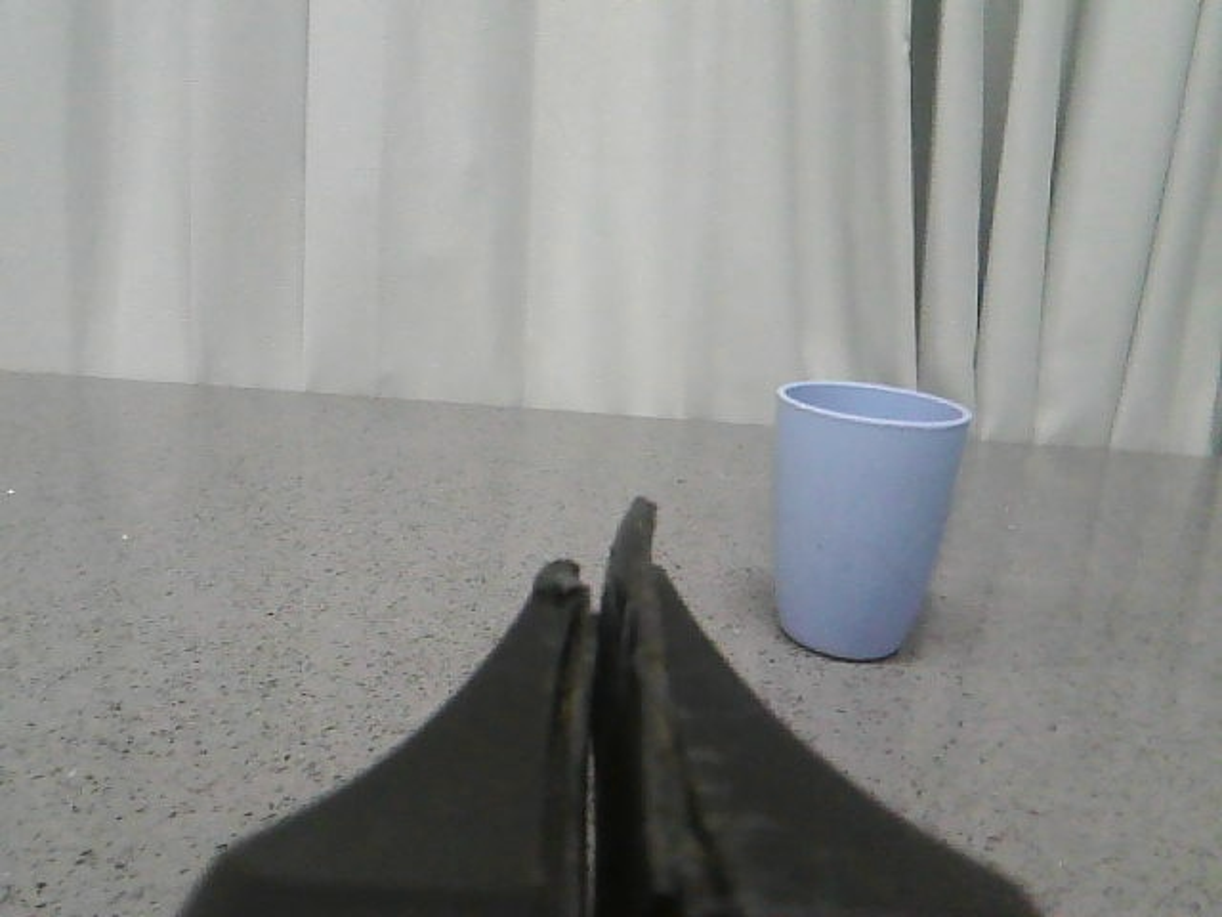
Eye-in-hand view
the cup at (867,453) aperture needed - 7 centimetres
